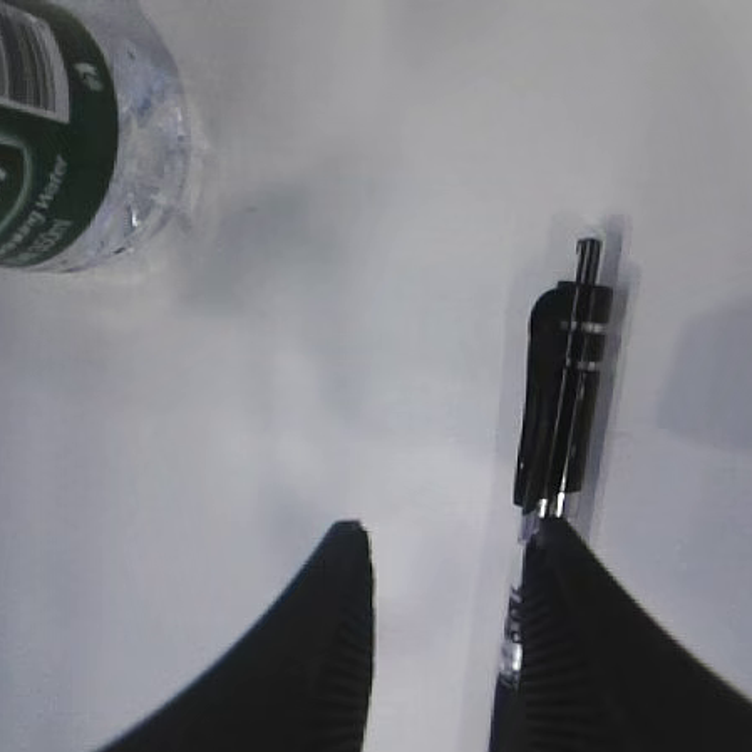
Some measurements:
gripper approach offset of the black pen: 0.054 metres
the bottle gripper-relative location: left 0.074 metres / up 0.047 metres / forward 0.068 metres
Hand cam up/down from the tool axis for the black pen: up
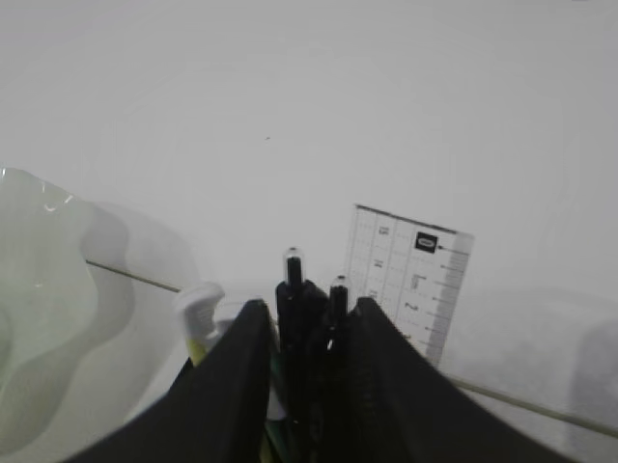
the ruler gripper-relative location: right 0.025 metres / up 0.014 metres / forward 0.001 metres
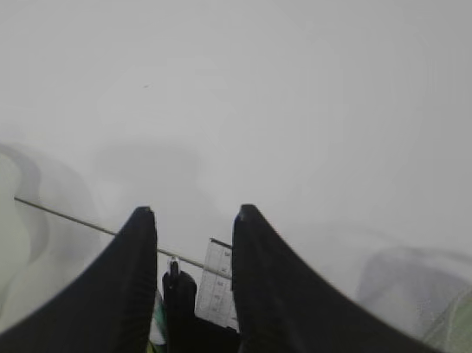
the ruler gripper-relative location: right 0.012 metres / down 0.089 metres / forward 0.050 metres
